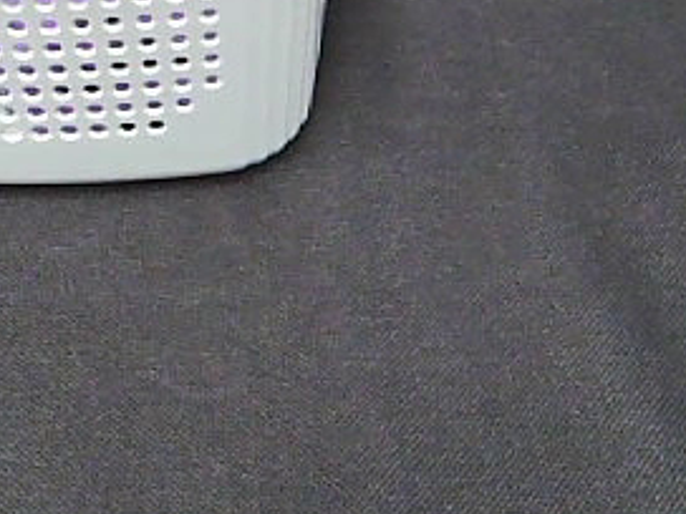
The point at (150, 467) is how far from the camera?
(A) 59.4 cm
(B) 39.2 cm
(B) 39.2 cm

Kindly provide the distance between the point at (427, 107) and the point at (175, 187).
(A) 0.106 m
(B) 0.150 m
(A) 0.106 m

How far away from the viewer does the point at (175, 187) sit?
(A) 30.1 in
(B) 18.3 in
(B) 18.3 in

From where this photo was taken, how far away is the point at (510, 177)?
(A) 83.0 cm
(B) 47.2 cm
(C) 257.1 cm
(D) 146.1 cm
(B) 47.2 cm

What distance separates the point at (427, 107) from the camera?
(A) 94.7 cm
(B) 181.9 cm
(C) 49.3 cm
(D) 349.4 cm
(C) 49.3 cm

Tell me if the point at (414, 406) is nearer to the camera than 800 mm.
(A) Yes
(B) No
(A) Yes

